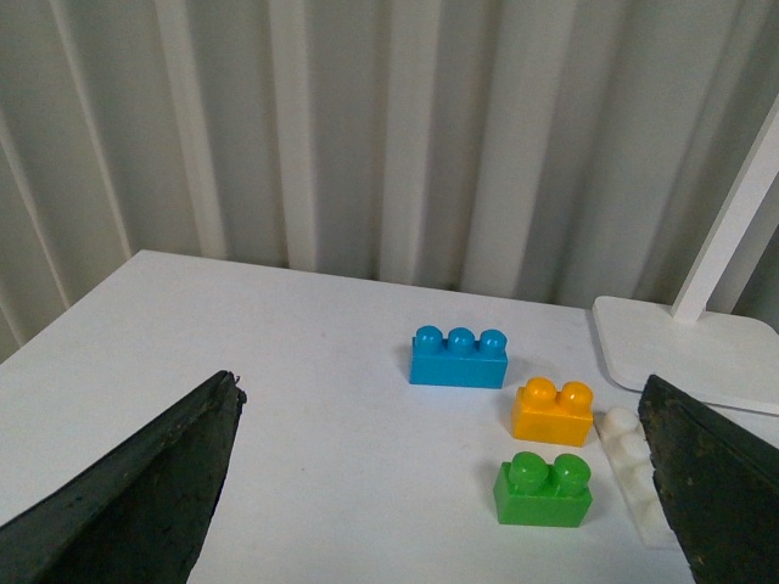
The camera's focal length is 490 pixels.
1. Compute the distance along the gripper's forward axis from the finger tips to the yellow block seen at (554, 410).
Roughly 24.6 cm ahead of the tips.
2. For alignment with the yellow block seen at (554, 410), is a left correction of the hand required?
no
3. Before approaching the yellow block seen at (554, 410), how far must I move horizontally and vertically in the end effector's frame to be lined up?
Shift 13.9 cm to the right and 23.7 cm down.
